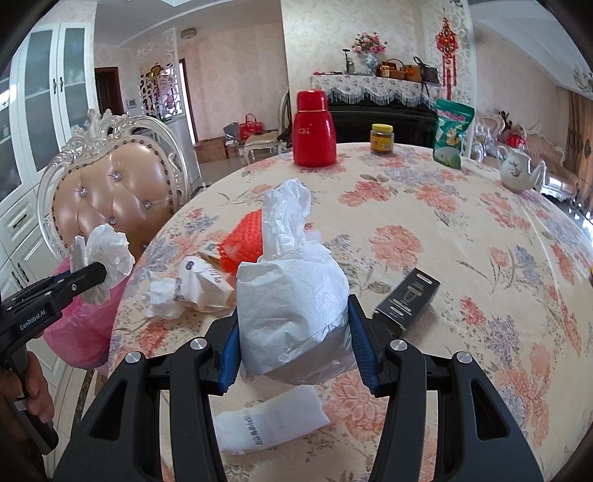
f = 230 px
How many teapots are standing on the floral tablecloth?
one

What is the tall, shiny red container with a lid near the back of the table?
a thermos flask

Where along the depth axis is the green snack bag @ (452, 134), counting from the camera?
Close to 58.1 cm.

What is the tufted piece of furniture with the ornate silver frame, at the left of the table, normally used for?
sitting on

